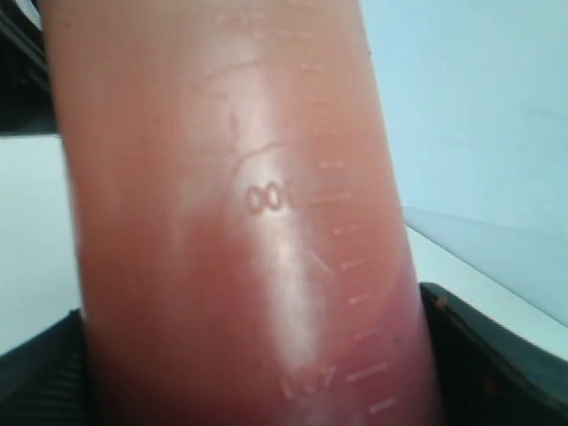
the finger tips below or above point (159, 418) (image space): Above.
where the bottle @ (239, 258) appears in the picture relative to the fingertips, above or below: Above.
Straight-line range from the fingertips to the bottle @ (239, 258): 2.0in.
